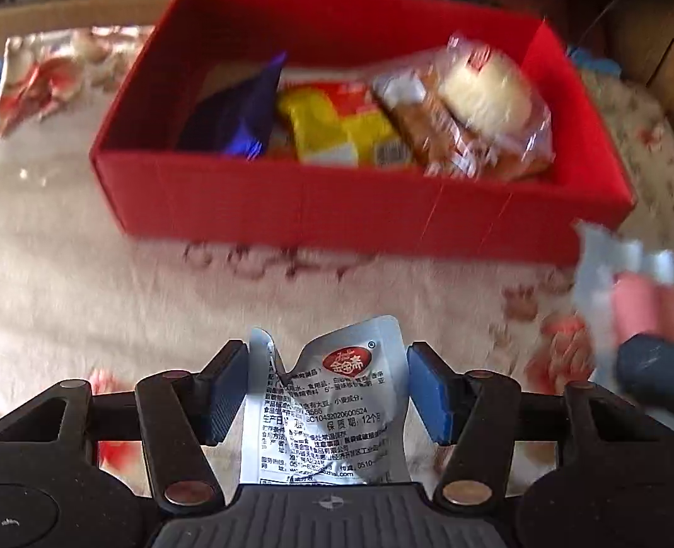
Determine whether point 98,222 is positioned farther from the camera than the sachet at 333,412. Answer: Yes
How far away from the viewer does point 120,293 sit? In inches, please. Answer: 9.3 inches or so.
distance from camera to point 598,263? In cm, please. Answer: Looks like 13.0 centimeters.
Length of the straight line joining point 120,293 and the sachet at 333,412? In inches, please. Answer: Just about 6.2 inches.
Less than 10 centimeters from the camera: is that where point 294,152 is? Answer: No
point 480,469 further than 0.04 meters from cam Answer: Yes
